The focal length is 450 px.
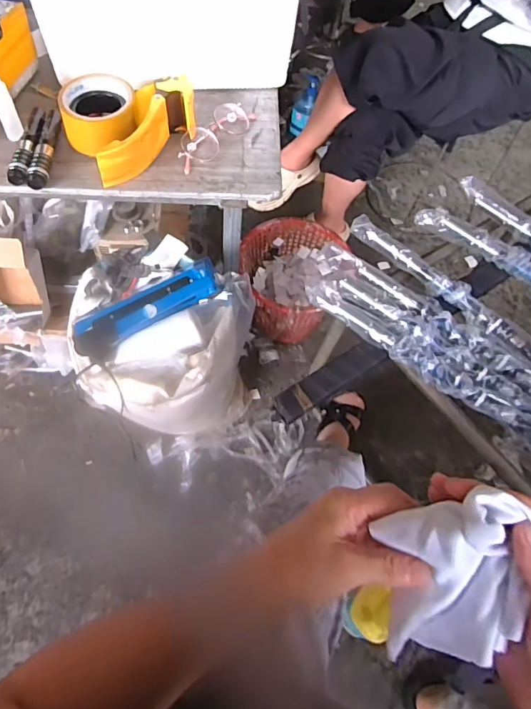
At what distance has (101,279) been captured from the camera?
85.9 cm

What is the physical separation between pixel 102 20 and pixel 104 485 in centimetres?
98.1

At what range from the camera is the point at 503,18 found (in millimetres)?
965

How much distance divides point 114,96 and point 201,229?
0.962 metres

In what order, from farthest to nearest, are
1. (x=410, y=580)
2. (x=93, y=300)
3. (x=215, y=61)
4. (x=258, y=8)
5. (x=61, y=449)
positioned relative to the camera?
(x=61, y=449) > (x=93, y=300) > (x=215, y=61) > (x=258, y=8) > (x=410, y=580)

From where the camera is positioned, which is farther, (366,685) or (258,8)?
(366,685)

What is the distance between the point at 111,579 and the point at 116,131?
935mm

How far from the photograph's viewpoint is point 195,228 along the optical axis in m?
1.423

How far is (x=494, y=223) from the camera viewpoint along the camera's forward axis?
3.018 feet

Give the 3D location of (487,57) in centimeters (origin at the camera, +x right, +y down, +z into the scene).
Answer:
(47.1, -63.9, 94.6)

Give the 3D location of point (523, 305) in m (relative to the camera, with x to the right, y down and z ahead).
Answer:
(0.719, -0.166, 1.447)

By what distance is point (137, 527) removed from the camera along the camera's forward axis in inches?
43.09

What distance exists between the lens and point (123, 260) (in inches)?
35.29

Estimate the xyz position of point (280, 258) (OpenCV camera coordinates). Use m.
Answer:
(0.034, -0.278, 1.266)

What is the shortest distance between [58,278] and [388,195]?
113.5cm

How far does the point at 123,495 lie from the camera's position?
111.3 cm

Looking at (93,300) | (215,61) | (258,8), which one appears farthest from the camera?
(93,300)

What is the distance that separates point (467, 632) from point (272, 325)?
0.887m

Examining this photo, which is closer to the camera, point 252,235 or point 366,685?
point 366,685

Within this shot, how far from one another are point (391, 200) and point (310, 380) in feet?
3.584

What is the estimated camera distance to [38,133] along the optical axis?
48.3 centimetres

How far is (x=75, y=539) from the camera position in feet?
3.503
